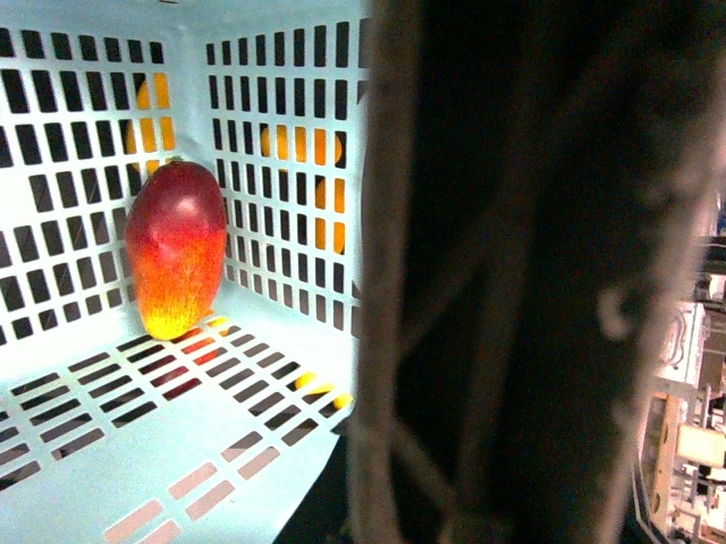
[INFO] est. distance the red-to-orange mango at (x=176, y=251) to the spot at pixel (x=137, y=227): 25 millimetres.
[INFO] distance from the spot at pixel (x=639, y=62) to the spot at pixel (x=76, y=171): 282 millimetres.
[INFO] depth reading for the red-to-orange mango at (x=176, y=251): 273 millimetres.
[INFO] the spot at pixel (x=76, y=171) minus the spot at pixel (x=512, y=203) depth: 184 millimetres.
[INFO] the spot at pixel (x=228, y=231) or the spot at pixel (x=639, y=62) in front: The spot at pixel (x=639, y=62).
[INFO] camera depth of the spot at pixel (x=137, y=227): 265 millimetres.
